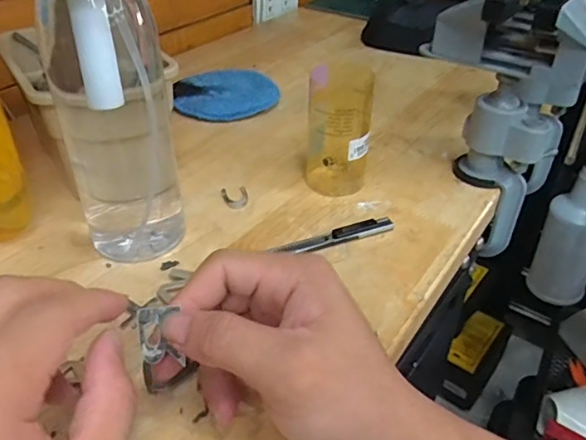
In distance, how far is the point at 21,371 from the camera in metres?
0.164

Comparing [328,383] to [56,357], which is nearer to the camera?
[56,357]

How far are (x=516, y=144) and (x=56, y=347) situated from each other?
371 mm

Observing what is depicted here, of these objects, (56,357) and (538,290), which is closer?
(56,357)

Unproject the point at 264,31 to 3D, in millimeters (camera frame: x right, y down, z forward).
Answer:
(-44, -289, 800)

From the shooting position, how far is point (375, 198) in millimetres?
434

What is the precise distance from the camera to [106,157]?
326mm

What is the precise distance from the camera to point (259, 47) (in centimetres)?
73.0

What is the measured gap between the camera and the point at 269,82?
1.924 ft

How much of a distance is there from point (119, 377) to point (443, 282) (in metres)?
0.238

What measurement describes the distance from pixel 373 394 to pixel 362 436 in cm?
1.7

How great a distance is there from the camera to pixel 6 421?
154 millimetres

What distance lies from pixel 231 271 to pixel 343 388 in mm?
74

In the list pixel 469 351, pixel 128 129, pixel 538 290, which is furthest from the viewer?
pixel 469 351

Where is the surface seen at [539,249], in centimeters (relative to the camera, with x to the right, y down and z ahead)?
(37.5, 4.5, 79.4)

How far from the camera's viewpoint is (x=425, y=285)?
1.158 ft

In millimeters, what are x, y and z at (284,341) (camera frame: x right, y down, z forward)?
(-4, 49, 210)

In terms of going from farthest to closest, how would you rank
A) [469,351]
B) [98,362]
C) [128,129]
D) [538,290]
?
[469,351] → [538,290] → [128,129] → [98,362]

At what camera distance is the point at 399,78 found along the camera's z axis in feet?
2.122

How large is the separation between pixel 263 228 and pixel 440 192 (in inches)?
6.30

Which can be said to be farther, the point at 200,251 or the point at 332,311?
the point at 200,251

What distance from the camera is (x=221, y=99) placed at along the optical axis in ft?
1.808

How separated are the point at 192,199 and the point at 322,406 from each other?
0.841 feet
